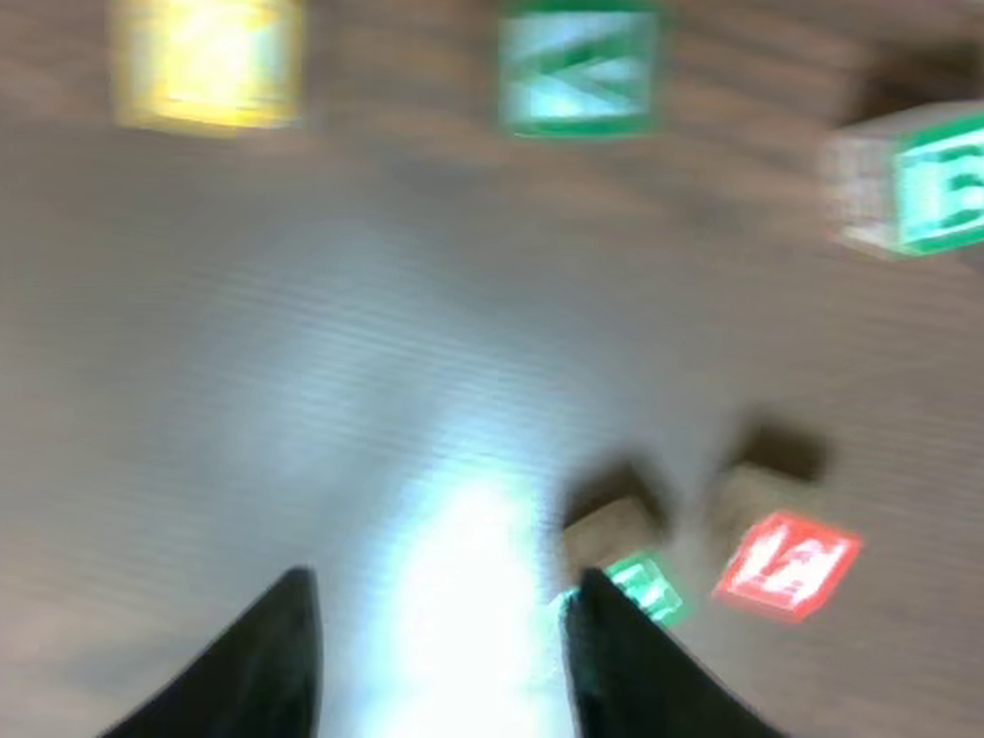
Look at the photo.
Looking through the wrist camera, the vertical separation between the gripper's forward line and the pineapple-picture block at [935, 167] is 4.7 cm up.
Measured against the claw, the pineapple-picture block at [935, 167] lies right.
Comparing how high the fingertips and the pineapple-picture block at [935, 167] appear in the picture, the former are lower.
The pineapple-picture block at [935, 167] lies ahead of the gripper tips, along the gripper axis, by 8.7 cm.
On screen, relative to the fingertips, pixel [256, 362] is higher.
